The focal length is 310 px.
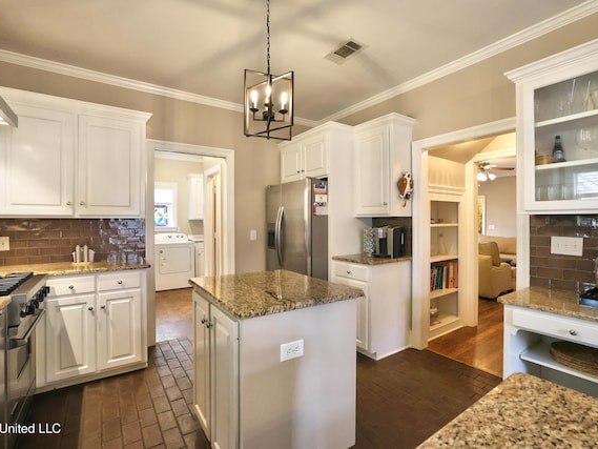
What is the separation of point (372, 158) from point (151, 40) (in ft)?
7.27

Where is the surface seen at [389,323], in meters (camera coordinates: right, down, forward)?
(0.90, 0.98, 3.05)

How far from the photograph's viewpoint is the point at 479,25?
2.28m

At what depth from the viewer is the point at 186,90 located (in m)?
3.42

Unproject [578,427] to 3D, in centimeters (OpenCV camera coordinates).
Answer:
(61, 44, 66)

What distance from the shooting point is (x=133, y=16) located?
7.29ft

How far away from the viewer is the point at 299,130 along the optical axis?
4.36m

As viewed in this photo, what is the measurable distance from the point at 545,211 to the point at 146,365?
3.31 meters

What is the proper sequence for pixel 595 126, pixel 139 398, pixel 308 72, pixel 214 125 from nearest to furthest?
1. pixel 595 126
2. pixel 139 398
3. pixel 308 72
4. pixel 214 125

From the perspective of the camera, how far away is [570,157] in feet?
6.29

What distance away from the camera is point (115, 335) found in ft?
8.53

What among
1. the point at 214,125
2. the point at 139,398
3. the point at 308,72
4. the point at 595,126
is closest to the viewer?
the point at 595,126

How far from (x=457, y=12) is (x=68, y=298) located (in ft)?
11.6

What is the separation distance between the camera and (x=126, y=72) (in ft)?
9.88

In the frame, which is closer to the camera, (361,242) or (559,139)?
(559,139)

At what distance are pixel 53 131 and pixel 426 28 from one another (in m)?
3.07

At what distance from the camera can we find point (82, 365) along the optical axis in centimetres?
248

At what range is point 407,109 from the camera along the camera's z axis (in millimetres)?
3256

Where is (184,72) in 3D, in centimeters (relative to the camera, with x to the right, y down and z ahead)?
(-110, -147, 301)

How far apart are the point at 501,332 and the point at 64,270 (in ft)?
14.3

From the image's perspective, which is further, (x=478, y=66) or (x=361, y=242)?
(x=361, y=242)

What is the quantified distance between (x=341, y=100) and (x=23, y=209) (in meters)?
3.26

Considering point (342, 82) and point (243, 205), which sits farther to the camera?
point (243, 205)
